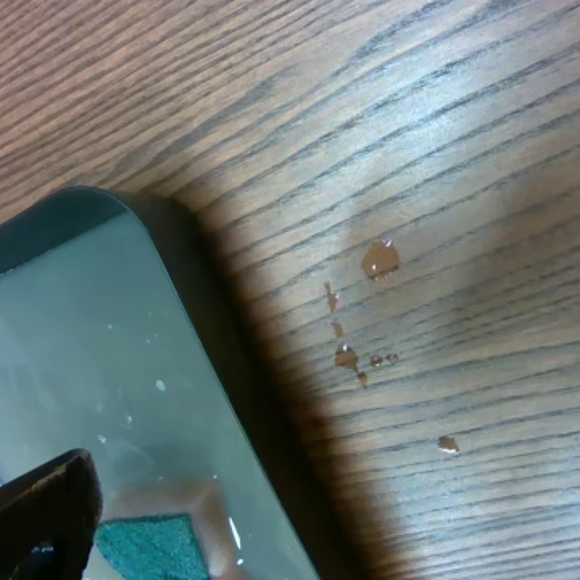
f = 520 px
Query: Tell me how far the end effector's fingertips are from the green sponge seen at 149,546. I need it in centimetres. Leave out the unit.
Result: 16.7
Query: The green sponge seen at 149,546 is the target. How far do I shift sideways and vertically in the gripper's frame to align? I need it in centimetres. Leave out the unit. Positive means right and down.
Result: [-8.4, 11.9]
